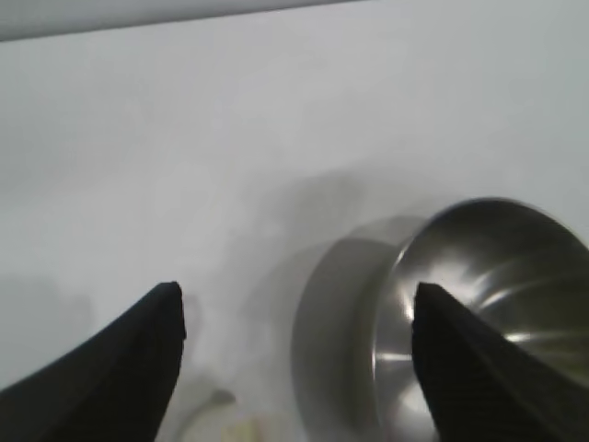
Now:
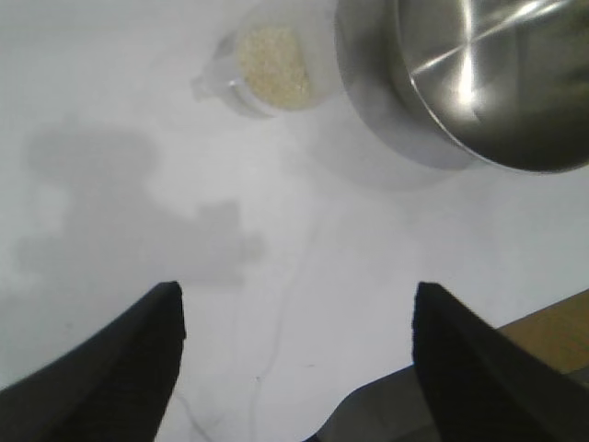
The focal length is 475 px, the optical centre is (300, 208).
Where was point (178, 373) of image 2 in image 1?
on the gripper
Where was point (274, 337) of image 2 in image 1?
out of view
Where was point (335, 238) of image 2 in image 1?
out of view
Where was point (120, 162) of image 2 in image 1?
out of view
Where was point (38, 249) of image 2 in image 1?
out of view
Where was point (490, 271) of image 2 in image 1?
out of view
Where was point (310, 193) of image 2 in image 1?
out of view
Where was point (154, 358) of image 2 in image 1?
on the gripper
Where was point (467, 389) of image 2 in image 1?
on the gripper
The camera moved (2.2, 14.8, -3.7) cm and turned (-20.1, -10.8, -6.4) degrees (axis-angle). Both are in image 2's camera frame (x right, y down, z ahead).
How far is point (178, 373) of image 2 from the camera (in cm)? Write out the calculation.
Match in image 1: it moves with the camera, so can't triangulate
Depth ≈ 11.0 cm
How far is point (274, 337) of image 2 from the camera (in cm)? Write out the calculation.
Match in image 1: out of view, so can't triangulate
Depth ≈ 37.9 cm
